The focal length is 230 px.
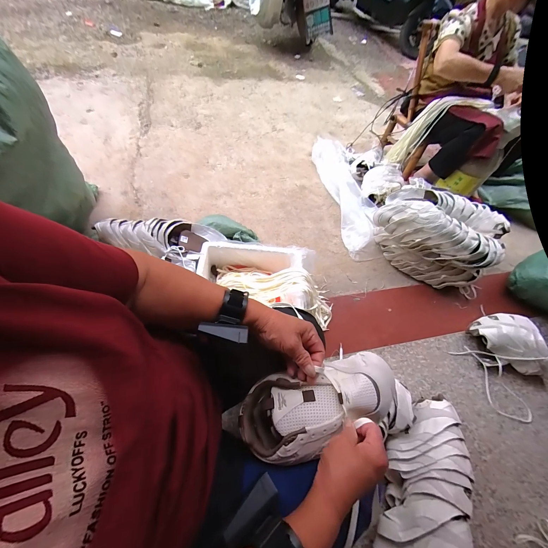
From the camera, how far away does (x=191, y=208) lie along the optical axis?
113.0cm

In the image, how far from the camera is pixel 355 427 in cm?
32.7

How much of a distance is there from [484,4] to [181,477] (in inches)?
67.17

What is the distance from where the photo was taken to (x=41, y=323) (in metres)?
0.16

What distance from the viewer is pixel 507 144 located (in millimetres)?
1003

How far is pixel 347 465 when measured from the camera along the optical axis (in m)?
0.27

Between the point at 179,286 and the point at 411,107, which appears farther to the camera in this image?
the point at 411,107

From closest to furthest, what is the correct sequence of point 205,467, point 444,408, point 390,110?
point 205,467, point 444,408, point 390,110

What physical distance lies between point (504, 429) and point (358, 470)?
2.925 ft

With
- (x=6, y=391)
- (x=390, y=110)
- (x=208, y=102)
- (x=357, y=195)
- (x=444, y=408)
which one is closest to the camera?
(x=6, y=391)

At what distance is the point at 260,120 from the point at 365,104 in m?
0.76

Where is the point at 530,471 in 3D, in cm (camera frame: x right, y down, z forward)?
(80.9, 62.5, 74.1)

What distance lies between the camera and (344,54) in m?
1.89

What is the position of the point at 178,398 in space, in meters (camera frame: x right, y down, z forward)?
(-0.115, 0.150, 0.282)

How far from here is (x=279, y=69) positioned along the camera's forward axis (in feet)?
5.85

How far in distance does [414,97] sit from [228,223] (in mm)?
1128

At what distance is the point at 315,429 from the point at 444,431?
1.805ft

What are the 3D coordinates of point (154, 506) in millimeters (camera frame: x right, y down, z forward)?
(-113, 221, 223)

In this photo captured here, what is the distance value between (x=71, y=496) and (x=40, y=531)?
18 mm

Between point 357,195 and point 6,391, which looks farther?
point 357,195

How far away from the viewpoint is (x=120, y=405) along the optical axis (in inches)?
8.00

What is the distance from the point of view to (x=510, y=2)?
2.931 feet

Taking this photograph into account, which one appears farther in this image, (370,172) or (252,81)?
(252,81)
